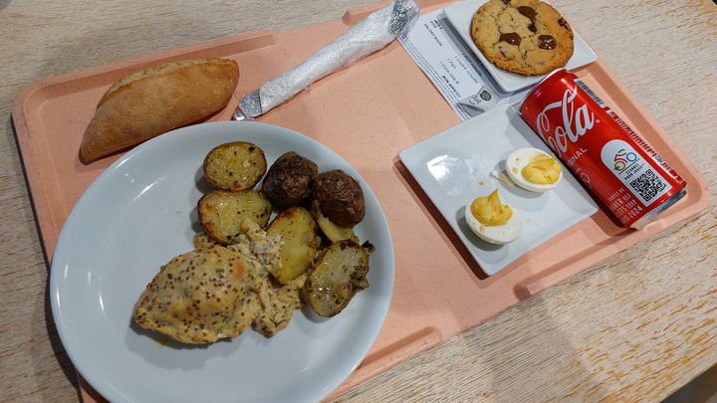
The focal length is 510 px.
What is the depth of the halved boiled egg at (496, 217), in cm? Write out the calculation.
Edge pixels: (474, 199), (512, 241)
Real size ≈ 4.4 cm
Size in pixels = √((512 - 474)² + (241 - 199)²) = 57 px
Distance = focal length × real size / size in pixels = 510 × 4.4 / 57 = 39.4 cm
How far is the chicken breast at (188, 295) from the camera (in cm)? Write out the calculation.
Edge pixels: (134, 308), (256, 308)
Real size ≈ 7.4 cm
Size in pixels = 256 - 134 = 122 px
Distance = focal length × real size / size in pixels = 510 × 7.4 / 122 = 30.9 cm
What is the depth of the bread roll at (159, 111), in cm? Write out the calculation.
Edge pixels: (82, 135), (239, 76)
Real size ≈ 12.7 cm
Size in pixels = √((239 - 82)² + (135 - 76)²) = 168 px
Distance = focal length × real size / size in pixels = 510 × 12.7 / 168 = 38.6 cm
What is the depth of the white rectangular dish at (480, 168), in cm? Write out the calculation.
Edge pixels: (453, 126), (542, 243)
Real size ≈ 12.5 cm
Size in pixels = √((542 - 453)² + (243 - 126)²) = 147 px
Distance = focal length × real size / size in pixels = 510 × 12.5 / 147 = 43.4 cm
